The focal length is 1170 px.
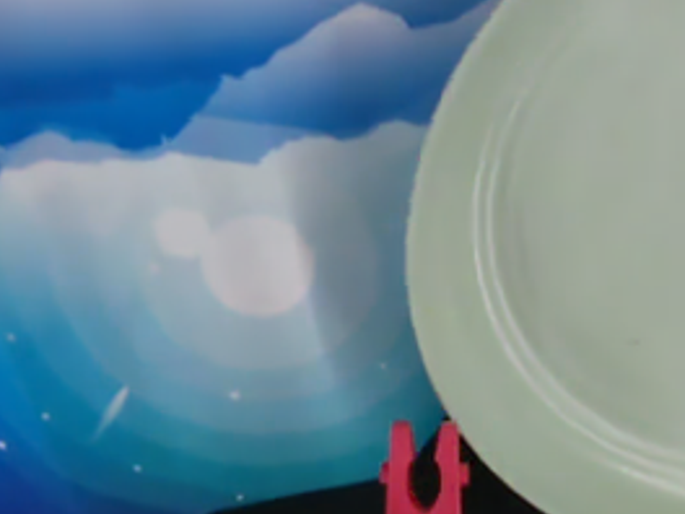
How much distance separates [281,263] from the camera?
1.018 feet

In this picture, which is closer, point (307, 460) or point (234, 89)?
point (234, 89)

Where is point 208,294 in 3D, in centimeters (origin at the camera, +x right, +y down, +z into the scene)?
(-3.5, 1.0, 31.5)

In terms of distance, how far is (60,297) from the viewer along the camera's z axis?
0.316 metres

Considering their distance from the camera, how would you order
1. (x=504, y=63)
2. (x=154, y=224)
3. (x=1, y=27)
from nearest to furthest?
(x=504, y=63), (x=1, y=27), (x=154, y=224)

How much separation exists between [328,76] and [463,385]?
0.084m

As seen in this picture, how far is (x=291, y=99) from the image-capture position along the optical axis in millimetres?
290

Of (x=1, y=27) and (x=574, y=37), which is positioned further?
(x=1, y=27)

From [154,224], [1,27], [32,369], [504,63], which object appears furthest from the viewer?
[32,369]

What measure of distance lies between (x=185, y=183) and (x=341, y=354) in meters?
0.064

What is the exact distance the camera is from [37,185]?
301 millimetres

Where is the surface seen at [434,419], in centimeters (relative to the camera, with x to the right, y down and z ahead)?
(2.6, 4.7, 33.4)

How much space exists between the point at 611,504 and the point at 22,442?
0.548 feet

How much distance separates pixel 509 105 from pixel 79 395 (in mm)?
148

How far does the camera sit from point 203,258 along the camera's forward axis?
310 millimetres

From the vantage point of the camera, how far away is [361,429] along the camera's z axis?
33.6 cm

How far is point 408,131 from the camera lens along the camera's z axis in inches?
11.52

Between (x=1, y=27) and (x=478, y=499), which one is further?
(x=478, y=499)

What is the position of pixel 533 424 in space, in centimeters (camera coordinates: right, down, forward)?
(5.1, 4.5, 31.1)

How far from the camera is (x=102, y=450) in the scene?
339 mm

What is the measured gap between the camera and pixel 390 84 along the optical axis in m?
0.287

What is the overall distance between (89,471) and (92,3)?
0.448 ft

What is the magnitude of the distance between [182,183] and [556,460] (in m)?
0.124
